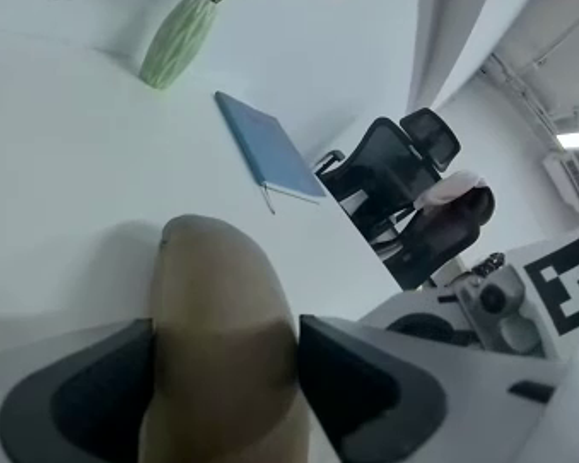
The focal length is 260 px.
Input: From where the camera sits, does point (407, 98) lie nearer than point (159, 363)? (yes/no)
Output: no
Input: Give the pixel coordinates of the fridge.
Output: fridge not visible
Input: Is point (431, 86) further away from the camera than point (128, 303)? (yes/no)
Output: yes
